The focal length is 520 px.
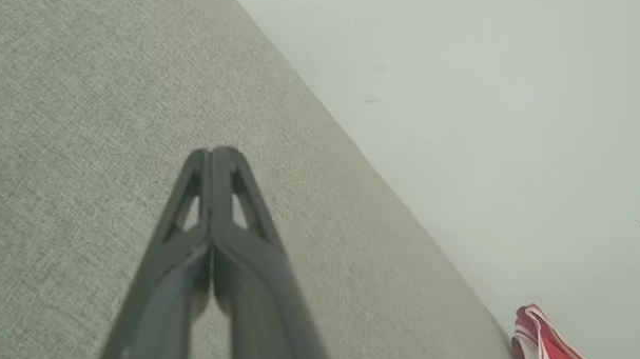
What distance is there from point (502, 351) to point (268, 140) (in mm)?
423

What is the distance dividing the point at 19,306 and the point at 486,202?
73.8cm

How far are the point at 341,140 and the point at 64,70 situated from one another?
0.303 meters

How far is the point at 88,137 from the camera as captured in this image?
19.6 centimetres

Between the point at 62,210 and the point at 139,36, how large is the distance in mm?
123

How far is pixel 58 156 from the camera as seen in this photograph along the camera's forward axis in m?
0.180

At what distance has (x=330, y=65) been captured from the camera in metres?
0.672

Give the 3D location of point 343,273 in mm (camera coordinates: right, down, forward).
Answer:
(13, 59, 337)

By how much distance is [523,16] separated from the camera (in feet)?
2.127

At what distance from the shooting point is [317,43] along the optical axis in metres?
0.653

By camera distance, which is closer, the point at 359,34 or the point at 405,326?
the point at 405,326

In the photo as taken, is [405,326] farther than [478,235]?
No

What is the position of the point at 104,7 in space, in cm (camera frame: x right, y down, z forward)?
(-10.8, -8.8, 24.2)

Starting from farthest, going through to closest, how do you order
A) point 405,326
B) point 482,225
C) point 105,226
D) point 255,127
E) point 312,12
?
1. point 482,225
2. point 312,12
3. point 405,326
4. point 255,127
5. point 105,226

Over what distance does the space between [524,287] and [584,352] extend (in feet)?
0.642

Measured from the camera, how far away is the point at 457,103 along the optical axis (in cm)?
71.2

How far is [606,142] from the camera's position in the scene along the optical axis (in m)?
0.757

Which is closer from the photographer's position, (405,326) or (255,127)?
(255,127)

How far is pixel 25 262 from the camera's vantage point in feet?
0.505

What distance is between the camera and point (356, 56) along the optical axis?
0.665 metres

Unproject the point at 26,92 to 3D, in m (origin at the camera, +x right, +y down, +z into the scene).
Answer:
(-0.112, -0.034, 0.179)

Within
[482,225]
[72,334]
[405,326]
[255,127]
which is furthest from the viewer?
[482,225]

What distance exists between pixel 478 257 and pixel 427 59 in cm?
35.0
